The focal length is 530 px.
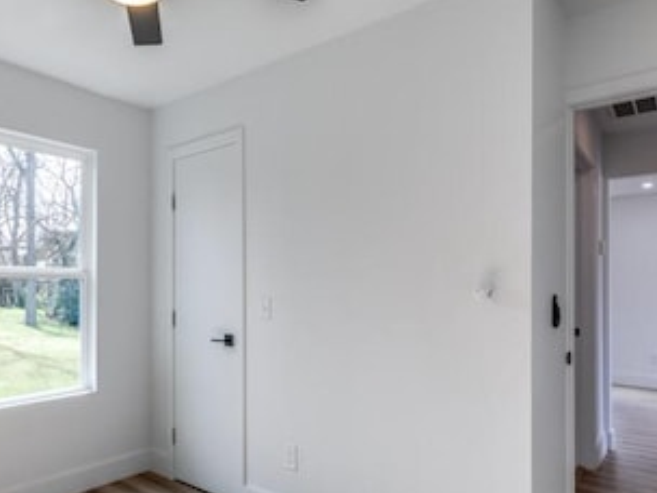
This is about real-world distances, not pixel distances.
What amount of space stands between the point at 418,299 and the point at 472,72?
3.11ft

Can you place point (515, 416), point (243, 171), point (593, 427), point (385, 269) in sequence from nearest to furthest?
point (515, 416) < point (385, 269) < point (243, 171) < point (593, 427)

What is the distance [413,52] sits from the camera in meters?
2.53

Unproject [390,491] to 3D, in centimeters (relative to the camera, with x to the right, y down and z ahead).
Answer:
(26, 114, 238)

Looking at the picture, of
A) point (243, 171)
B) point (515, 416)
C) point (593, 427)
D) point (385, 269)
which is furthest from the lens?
point (593, 427)

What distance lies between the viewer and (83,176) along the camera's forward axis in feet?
10.7

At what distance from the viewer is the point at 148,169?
3607 mm

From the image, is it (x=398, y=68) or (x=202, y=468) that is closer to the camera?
(x=398, y=68)

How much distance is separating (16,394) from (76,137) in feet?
5.23

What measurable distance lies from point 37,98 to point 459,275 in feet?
8.19

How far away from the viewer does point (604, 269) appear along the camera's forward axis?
4.54 m

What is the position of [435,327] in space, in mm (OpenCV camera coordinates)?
(432, 368, 2349)

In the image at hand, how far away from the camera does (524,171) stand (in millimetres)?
2211

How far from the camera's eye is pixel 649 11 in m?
2.57

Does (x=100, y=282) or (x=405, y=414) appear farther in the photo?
(x=100, y=282)

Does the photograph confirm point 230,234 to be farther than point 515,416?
Yes

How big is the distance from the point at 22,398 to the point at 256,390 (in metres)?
1.37

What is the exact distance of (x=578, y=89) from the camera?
2.66 metres

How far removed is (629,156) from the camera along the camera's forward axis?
4690 mm

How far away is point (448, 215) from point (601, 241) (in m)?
2.61

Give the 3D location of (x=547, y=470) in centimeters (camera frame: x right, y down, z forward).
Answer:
(89, 95, 229)

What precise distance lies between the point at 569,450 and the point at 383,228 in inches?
52.9

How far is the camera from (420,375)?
7.77ft
